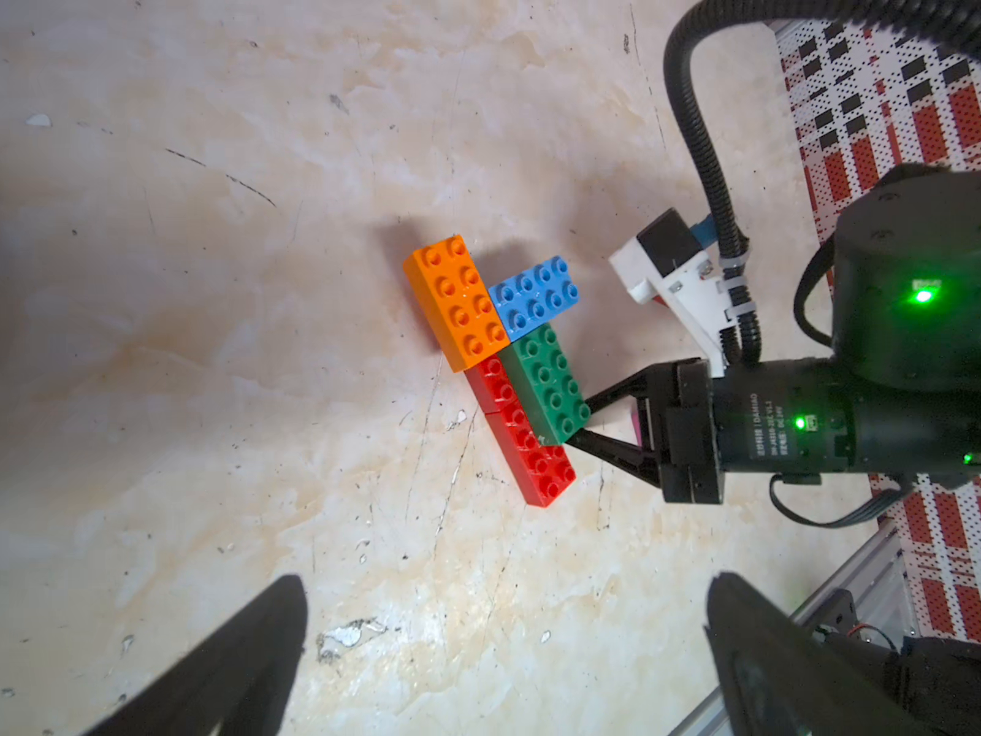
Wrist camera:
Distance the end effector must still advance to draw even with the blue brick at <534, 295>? 0.177 meters
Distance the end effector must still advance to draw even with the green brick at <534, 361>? 0.153 meters
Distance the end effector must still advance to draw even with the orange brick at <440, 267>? 0.152 meters
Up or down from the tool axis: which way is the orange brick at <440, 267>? up
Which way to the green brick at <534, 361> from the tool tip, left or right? right
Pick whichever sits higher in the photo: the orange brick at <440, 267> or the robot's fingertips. the orange brick at <440, 267>
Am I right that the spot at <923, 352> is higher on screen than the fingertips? yes
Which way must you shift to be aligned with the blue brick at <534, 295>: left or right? right
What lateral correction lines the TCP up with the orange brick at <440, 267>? 0.034 meters left
